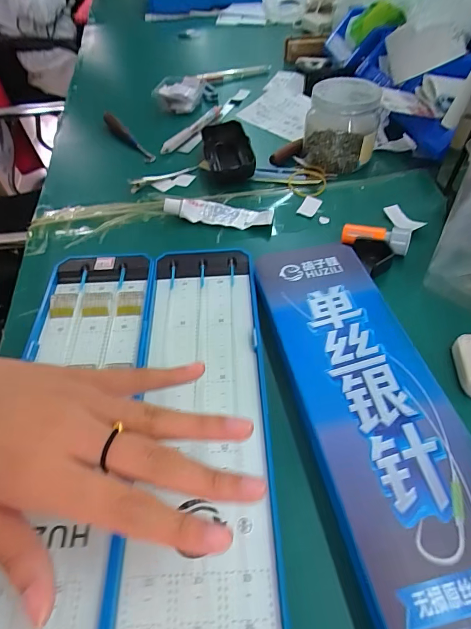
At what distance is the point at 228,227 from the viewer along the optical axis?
0.392m

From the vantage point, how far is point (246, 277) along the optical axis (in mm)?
335

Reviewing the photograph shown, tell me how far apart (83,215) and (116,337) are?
0.180 m

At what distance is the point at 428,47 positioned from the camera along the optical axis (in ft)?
1.535

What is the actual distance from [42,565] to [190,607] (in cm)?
7.7

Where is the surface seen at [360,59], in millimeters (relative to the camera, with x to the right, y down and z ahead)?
(197, -402, 601)

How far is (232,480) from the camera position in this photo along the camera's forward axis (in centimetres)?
18.1

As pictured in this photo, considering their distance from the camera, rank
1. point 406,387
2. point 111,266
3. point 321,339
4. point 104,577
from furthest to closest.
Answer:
point 111,266, point 321,339, point 406,387, point 104,577

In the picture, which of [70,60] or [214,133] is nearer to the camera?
[214,133]

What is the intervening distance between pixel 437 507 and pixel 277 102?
1.858 feet

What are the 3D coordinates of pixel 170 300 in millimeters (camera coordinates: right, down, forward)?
(-56, -12, 325)

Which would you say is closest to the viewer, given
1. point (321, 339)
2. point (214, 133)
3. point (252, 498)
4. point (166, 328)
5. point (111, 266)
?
point (252, 498)

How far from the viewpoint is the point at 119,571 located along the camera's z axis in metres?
0.200

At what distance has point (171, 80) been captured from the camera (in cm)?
60.3

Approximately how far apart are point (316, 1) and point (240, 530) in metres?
1.104

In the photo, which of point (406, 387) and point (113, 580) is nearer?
point (113, 580)

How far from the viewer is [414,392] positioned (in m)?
0.241

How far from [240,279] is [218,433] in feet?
0.563

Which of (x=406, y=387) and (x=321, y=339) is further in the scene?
(x=321, y=339)

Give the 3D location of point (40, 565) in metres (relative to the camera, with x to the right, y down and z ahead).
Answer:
(-0.083, 0.107, 0.163)

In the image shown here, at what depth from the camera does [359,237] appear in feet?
1.169

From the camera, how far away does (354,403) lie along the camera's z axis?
23.6cm

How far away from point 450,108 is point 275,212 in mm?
234
